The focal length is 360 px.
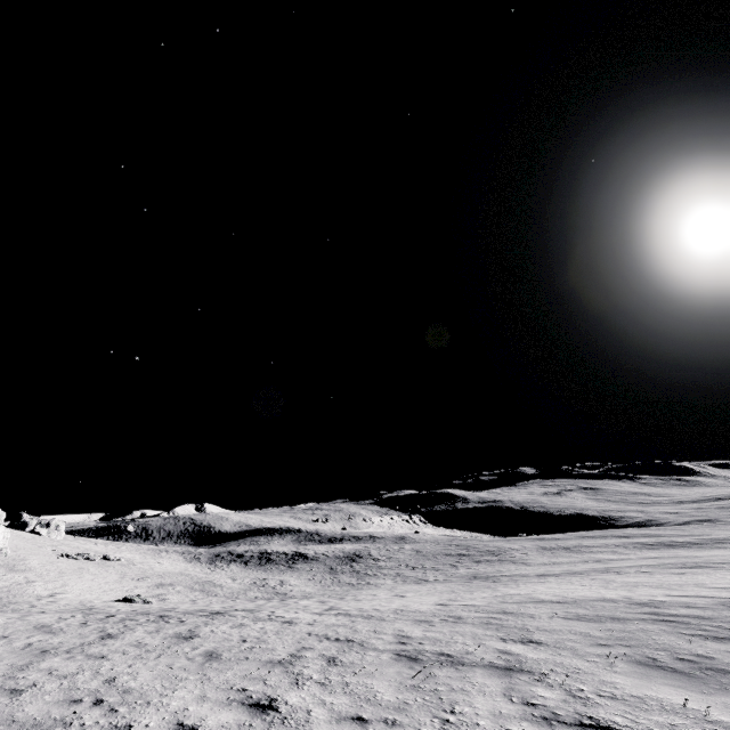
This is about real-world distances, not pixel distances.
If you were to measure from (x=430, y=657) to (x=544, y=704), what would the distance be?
2654 millimetres

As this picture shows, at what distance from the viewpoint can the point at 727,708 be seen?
4676 mm

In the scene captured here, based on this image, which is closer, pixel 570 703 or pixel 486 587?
pixel 570 703

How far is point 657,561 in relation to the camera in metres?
29.0

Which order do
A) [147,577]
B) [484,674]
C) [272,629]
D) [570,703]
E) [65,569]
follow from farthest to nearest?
[147,577] → [65,569] → [272,629] → [484,674] → [570,703]

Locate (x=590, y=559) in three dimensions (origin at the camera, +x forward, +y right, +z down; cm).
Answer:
(3897, 2405, 2076)

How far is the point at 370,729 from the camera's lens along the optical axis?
4.23m

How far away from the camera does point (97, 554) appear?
4400 cm

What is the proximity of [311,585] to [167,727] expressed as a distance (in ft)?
119

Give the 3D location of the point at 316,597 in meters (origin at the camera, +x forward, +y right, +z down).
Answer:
(28.28, -3.76, 17.99)

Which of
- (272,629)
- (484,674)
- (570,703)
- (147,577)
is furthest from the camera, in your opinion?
(147,577)

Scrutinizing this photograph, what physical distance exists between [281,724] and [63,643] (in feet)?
26.4

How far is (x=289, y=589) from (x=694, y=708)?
36.4 meters

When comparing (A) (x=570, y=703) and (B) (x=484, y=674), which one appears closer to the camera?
(A) (x=570, y=703)

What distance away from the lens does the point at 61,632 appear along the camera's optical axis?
1004 cm

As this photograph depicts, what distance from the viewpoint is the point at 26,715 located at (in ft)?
15.7

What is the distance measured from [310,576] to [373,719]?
42535 mm

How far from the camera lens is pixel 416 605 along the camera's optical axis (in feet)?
50.8

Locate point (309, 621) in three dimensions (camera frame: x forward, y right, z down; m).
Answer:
(11.60, -1.76, 8.14)

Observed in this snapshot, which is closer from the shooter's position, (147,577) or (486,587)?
(486,587)

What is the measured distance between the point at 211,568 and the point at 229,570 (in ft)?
11.0

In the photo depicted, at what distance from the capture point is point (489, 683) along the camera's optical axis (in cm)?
554

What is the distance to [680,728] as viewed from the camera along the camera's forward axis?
4.18m
